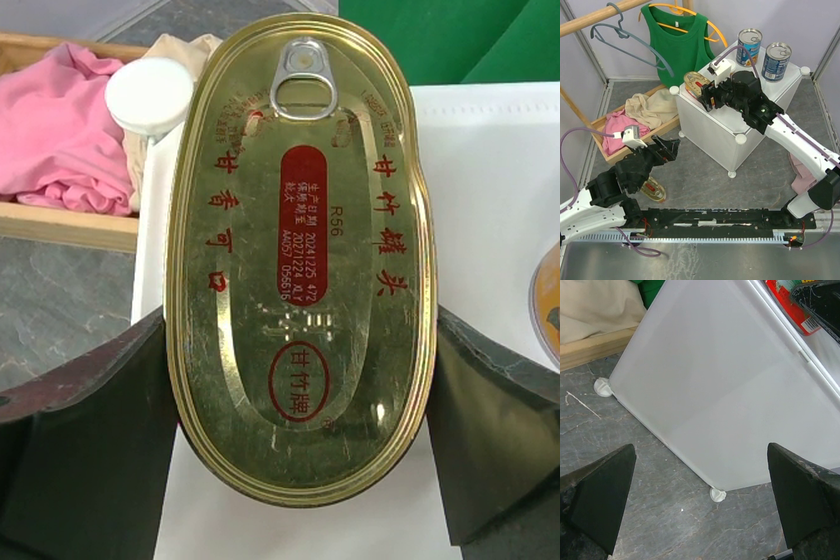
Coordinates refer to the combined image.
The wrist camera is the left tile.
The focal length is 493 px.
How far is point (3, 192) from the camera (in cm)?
48.4
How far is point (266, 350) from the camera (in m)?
0.12
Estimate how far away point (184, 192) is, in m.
0.13
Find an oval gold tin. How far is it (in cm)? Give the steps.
Position in the image: (298, 258)
Opposite edges: (166, 260), (434, 260)
Size in pixels = 434 - 166 = 268 px
True size ~ 6.9 cm
Depth = focal length * true size / size in pixels = 493 * 6.9 / 268 = 12.7 cm
